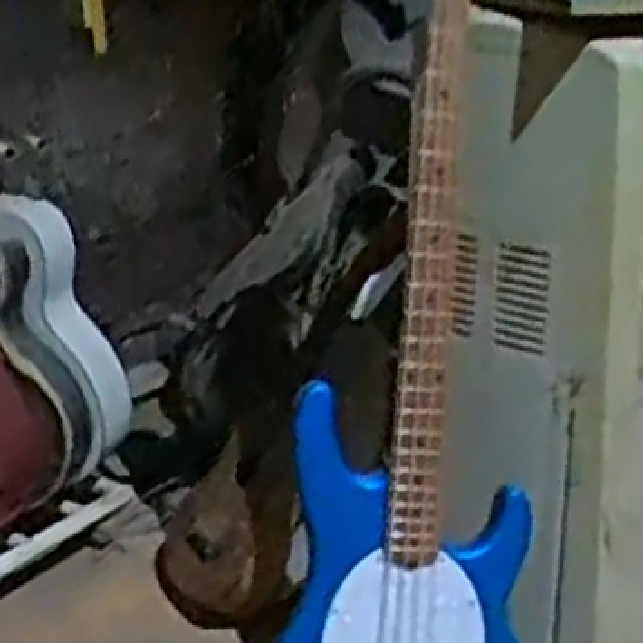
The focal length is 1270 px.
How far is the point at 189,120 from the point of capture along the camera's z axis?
7.163 feet

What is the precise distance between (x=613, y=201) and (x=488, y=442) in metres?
0.313

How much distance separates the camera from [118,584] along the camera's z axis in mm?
1922

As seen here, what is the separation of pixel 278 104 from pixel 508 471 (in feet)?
2.883

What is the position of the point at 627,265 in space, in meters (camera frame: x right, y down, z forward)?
(0.337, -0.062, 1.408)

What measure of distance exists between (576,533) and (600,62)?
52.9 centimetres

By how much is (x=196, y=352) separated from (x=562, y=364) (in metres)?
0.704

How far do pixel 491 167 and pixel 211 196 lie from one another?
34.50 inches

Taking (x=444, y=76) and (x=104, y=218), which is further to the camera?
(x=104, y=218)

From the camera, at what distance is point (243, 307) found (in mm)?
1872

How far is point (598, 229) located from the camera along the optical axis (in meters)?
1.376

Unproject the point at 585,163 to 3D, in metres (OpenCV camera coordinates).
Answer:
(0.281, -0.167, 1.361)

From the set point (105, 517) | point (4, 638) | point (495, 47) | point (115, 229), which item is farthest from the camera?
point (115, 229)

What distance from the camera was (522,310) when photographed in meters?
1.420

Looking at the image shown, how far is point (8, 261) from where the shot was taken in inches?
72.14

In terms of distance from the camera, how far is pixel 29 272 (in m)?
1.856

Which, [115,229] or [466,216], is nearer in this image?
[466,216]

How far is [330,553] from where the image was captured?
1.347 meters

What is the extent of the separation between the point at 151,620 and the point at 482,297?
30.27 inches

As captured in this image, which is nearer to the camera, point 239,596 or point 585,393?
point 585,393

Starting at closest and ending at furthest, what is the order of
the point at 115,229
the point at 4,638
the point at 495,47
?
the point at 495,47
the point at 4,638
the point at 115,229

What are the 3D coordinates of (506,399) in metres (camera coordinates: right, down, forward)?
(0.210, 0.089, 1.448)

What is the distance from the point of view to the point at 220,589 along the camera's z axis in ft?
5.955
